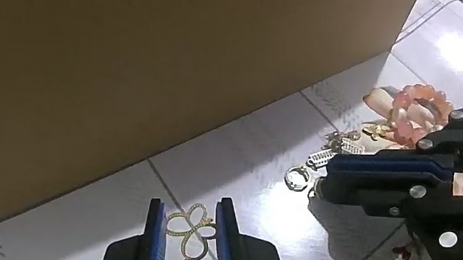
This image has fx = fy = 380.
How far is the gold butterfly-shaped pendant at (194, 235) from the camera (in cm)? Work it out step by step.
True size ≈ 2.4 cm
Edges: (181, 208), (205, 257)
Size in the image = √((205 - 181)² + (257 - 208)²) = 55 px
Depth = focal length × true size / size in the image = 380 × 2.4 / 55 = 16.6 cm
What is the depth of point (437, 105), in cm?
22.2
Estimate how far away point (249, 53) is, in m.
0.160
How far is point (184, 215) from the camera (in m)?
0.164
